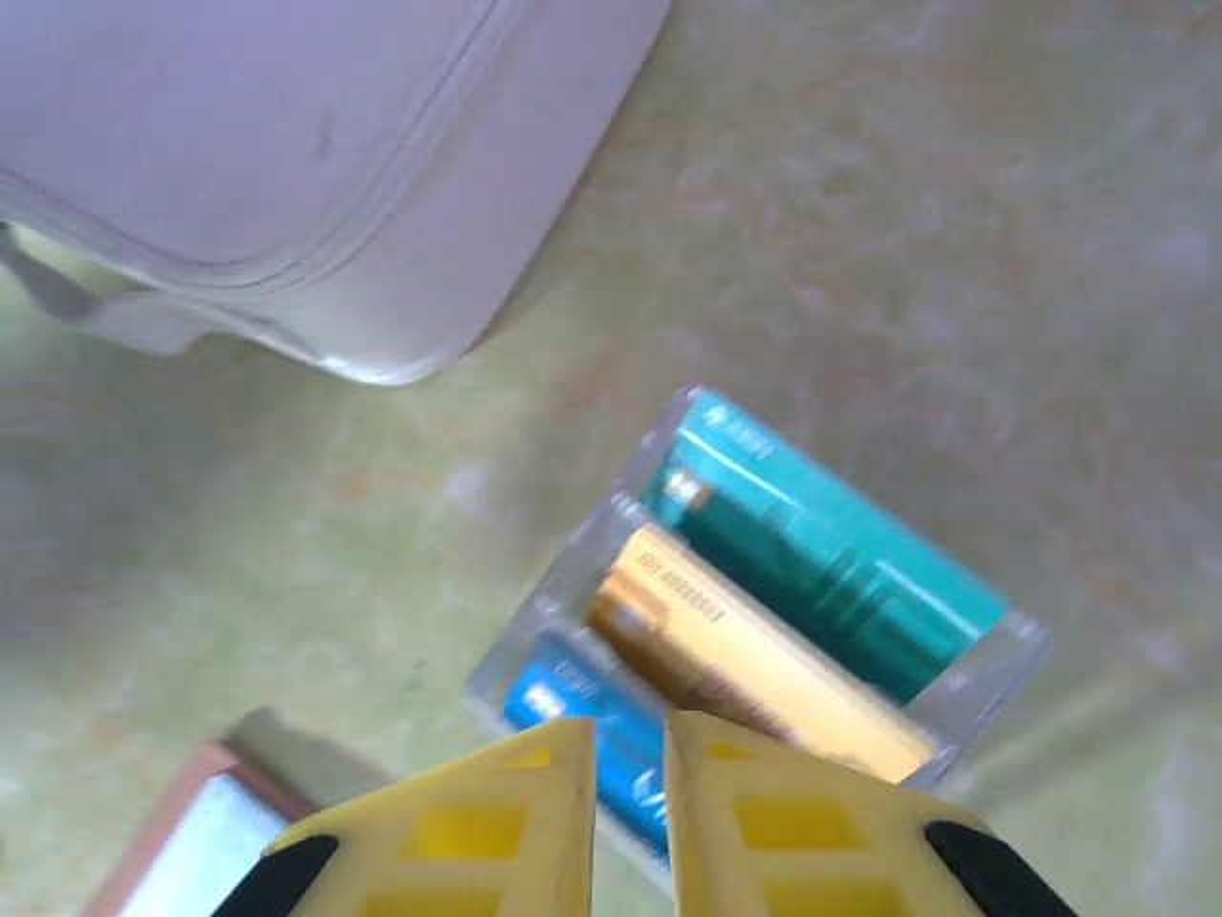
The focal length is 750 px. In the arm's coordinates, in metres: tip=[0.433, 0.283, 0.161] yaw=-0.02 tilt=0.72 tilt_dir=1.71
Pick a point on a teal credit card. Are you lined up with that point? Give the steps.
Teal credit card: at (837, 568)
Where the gripper would land if lowered straight down: (687, 708)
Offset right in the picture ~ 0.039 m
Offset up in the picture ~ 0.033 m
Picture right, in the arm's axes = (cos(yaw), sin(yaw)) = (cos(-0.02), sin(-0.02)) = (1.000, -0.020)
Picture up, in the arm's axes = (-sin(yaw), cos(yaw)) = (0.020, 1.000)
Move = offset right * picture right + offset up * picture up = 0.039 * (1.000, -0.020) + 0.033 * (0.020, 1.000) = (0.040, 0.032) m
Target = tip + move = (0.433, 0.283) + (0.040, 0.032) = (0.473, 0.315) m
Length of the move = sqrt(0.040**2 + 0.032**2) = 0.051 m
Lined up (within 0.02 m)? 0.051 >= 0.02, so no
